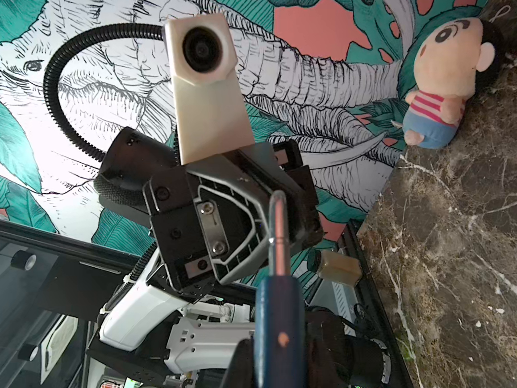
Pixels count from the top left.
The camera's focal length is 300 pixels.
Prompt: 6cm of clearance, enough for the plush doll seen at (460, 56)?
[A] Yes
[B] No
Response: B

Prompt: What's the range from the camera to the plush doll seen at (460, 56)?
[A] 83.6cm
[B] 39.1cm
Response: B

